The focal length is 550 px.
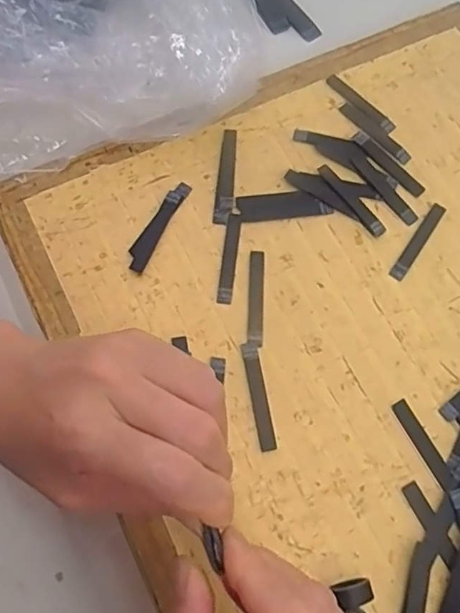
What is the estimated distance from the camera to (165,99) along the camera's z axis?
0.354 m

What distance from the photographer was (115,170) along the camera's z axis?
359 millimetres

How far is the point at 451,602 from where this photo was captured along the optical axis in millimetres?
293

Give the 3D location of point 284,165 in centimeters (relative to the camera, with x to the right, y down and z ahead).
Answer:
(3.7, -9.7, 36.6)

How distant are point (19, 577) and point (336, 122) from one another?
0.338m

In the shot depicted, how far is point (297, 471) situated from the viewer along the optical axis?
31.1 centimetres

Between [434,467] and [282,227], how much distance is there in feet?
0.545

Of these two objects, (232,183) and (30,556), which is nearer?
(30,556)

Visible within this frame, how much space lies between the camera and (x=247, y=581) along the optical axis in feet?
0.695

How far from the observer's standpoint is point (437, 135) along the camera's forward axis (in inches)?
14.87

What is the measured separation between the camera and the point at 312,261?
1.139ft

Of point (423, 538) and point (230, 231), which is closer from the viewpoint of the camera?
point (423, 538)

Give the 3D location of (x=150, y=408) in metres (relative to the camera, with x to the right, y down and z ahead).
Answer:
(-0.031, 0.040, 0.221)

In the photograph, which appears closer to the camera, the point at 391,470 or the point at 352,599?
the point at 352,599

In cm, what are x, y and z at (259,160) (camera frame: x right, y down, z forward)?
(2.0, -10.0, 36.6)

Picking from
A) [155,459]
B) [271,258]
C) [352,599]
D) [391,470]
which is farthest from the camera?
[271,258]

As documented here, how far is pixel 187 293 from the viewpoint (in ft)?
1.109

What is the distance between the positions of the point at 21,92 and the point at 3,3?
0.052 m

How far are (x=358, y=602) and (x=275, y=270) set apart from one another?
18.1 centimetres

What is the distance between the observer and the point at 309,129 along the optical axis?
0.374 m

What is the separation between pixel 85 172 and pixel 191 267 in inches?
3.83

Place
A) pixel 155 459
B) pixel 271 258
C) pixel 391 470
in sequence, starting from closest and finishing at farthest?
pixel 155 459 < pixel 391 470 < pixel 271 258

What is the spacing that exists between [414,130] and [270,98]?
0.105 m
